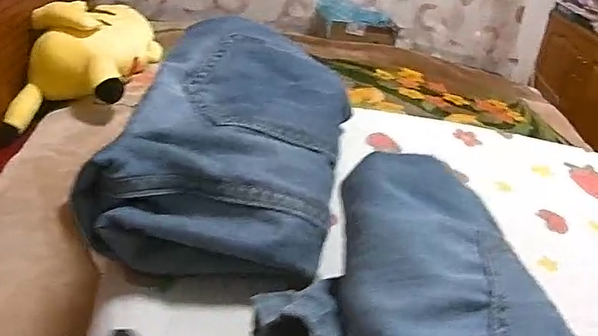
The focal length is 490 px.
Which way, left or right, should the yellow plush toy at (88, 49) be dragged across the image to reach the jeans at (218, 176)? Answer in JSON.
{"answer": "right"}
Considering only width, is the jeans at (218, 176) narrow enough to pass between fingers opened to 18 centimetres? Answer in JSON.
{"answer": true}
To reach the jeans at (218, 176), which vertical direction in the picture must the yellow plush toy at (88, 49) travel? Answer in JSON.
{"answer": "down"}
Is the yellow plush toy at (88, 49) closer to the camera than the jeans at (218, 176)? Answer closer if so, farther if not. Answer in JSON.
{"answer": "farther"}
